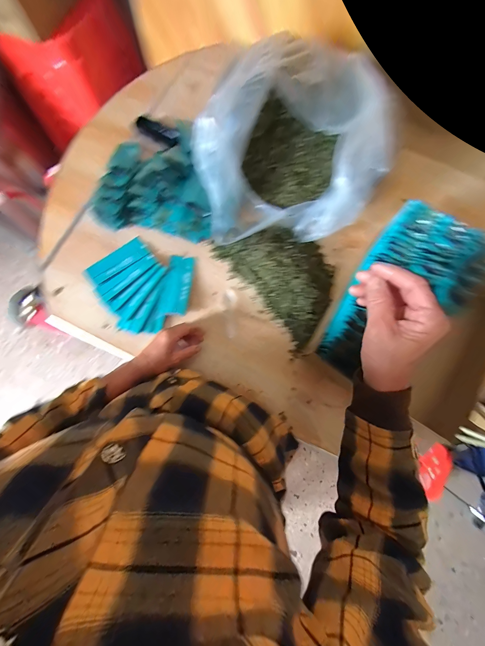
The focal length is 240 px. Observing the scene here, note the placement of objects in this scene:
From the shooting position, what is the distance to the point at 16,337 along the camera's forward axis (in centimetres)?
118.7

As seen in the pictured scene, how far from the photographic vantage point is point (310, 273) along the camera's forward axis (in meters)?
0.463

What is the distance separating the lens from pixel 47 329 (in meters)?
1.179

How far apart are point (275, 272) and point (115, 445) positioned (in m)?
0.370

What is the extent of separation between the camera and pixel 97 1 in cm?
65.1

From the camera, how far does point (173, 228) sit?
20.53 inches

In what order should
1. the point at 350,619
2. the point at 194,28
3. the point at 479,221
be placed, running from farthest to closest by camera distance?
the point at 194,28, the point at 479,221, the point at 350,619

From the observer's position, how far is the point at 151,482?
170 millimetres

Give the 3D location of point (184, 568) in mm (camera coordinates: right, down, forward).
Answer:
(-32, 136, 133)

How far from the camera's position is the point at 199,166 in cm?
43.8

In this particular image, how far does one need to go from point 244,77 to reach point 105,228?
1.275 ft

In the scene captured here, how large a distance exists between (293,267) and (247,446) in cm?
31.6

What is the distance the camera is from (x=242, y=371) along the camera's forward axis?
48.5 cm

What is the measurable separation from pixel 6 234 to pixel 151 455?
63.65 inches

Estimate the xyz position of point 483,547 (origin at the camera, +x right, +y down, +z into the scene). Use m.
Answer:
(1.044, 0.972, 1.040)

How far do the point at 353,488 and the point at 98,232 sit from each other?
632 mm

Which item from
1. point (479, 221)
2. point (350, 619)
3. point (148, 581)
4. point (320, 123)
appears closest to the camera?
point (148, 581)

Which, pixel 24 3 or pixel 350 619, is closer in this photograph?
pixel 350 619

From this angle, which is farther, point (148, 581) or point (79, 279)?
point (79, 279)

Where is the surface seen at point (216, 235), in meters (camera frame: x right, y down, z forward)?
(-0.055, -0.183, 0.503)

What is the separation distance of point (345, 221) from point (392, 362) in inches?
13.02

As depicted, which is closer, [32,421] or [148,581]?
[148,581]

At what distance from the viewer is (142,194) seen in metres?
0.504
